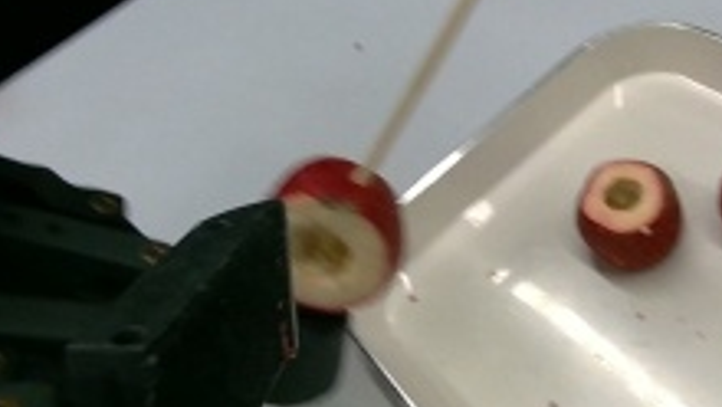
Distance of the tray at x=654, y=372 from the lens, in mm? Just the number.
175

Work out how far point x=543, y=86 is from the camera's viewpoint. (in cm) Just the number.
24.0

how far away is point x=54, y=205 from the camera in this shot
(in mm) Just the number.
180

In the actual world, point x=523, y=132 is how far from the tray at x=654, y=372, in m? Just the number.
0.098

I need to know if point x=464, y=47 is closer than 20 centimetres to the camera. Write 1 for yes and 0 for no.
0

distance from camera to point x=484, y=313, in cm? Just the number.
21.3

